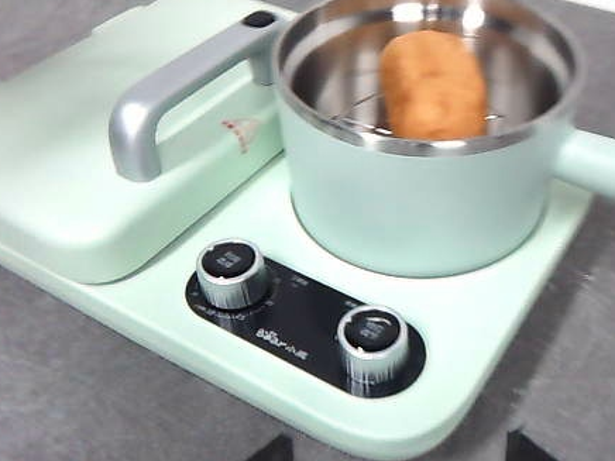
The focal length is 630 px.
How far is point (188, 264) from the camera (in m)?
0.344
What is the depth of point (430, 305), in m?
0.330
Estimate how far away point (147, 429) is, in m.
0.341
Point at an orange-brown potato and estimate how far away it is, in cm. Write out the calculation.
Position in the image: (433, 85)
Opposite edges: (381, 84), (485, 84)
Size in pixels = 485 - 381 = 104 px
Actual size ≈ 5.5 cm
Depth = focal length × actual size / size in pixels = 630 × 5.5 / 104 = 33.3 cm
